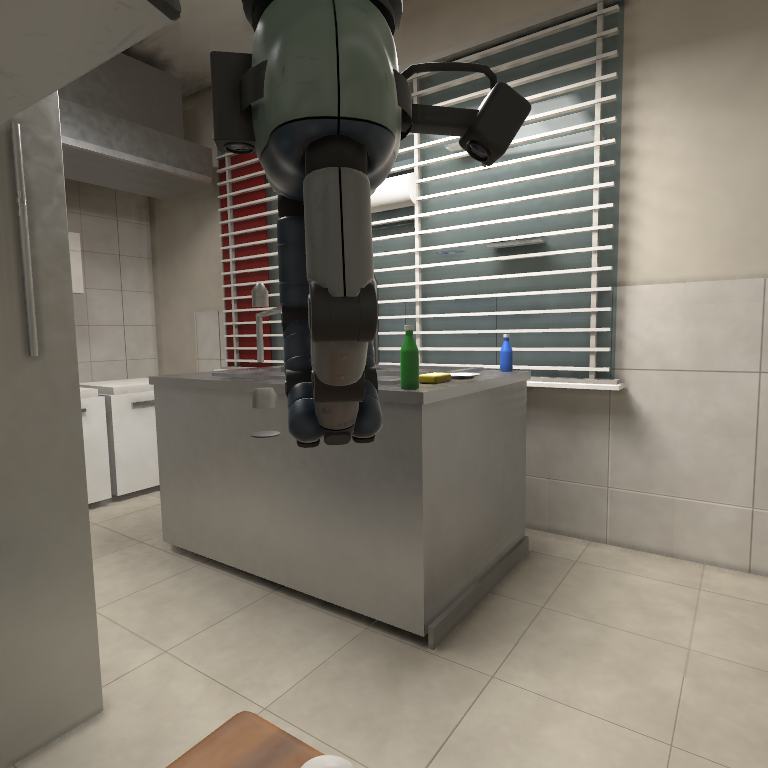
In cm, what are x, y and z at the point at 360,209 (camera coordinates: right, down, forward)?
(-0.8, -5.6, 16.7)

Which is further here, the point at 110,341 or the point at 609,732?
the point at 110,341

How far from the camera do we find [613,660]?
5.662ft

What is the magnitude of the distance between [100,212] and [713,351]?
4519mm

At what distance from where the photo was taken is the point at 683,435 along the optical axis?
242.0cm

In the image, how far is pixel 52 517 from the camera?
139.6 cm

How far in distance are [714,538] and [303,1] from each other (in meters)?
2.827

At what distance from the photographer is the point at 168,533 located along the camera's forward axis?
263.6 centimetres

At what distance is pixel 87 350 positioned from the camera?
4.296 m

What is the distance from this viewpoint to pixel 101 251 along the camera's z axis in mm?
4356

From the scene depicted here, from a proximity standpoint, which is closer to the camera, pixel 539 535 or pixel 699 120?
pixel 699 120

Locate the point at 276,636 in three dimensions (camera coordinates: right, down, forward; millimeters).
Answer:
(-392, 920, 1896)

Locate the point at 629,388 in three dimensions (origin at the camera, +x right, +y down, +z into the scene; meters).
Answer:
(1.196, 0.022, 2.534)

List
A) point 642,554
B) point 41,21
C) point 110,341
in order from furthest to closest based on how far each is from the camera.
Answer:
point 110,341, point 642,554, point 41,21

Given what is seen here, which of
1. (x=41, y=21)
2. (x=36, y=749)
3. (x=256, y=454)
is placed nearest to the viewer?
(x=41, y=21)

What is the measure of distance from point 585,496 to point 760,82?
198.2 cm

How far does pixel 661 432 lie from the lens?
247.1 cm

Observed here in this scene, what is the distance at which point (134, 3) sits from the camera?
23.6cm

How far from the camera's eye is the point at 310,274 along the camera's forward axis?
16.7 cm

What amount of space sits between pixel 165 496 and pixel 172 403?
491 millimetres

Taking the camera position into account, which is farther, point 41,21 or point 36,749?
point 36,749

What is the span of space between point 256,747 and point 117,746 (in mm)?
1475

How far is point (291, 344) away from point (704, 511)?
2718 millimetres
